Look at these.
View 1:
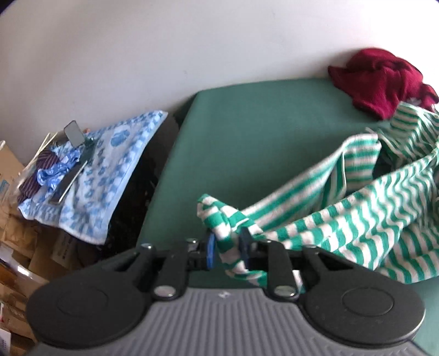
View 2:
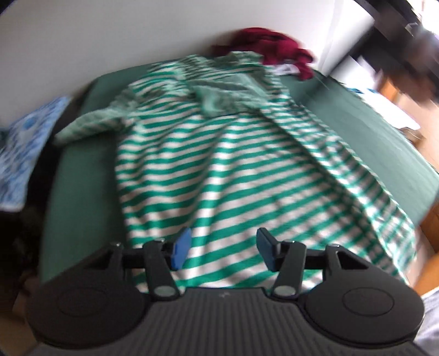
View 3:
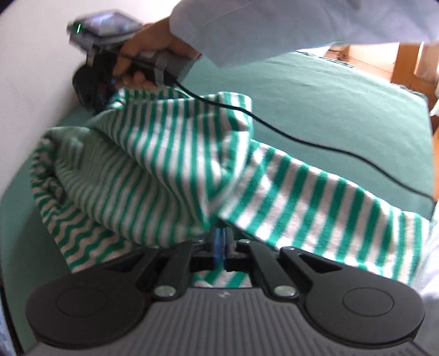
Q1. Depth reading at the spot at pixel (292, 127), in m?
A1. around 0.242 meters

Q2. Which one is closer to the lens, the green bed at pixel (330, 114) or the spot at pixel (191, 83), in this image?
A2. the green bed at pixel (330, 114)

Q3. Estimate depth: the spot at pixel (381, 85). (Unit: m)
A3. around 0.279 meters

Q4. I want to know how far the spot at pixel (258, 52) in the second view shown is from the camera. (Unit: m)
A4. around 0.550 meters

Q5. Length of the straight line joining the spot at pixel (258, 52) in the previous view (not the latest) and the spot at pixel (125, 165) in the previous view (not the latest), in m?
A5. around 0.542 meters

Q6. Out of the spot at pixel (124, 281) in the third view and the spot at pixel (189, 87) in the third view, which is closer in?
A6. the spot at pixel (124, 281) in the third view

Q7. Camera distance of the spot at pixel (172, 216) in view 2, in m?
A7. around 0.240 meters

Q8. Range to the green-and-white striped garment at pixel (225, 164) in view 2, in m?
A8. around 0.301 meters

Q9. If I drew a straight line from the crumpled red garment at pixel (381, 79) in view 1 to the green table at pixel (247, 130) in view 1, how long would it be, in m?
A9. around 0.395 meters

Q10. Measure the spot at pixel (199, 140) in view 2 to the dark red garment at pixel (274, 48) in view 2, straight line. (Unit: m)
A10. around 0.482 meters

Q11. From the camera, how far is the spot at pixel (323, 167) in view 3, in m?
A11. around 0.201 meters

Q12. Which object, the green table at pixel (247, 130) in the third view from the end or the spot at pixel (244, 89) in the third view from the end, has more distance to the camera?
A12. the spot at pixel (244, 89) in the third view from the end

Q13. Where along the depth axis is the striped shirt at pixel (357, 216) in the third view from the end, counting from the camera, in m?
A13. around 0.177 meters

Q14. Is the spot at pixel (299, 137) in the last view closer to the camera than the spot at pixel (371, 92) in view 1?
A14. yes

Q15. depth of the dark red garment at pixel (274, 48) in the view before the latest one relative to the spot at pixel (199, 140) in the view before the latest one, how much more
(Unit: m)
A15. around 0.220 meters

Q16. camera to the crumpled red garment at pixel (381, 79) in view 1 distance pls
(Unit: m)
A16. around 0.356 meters

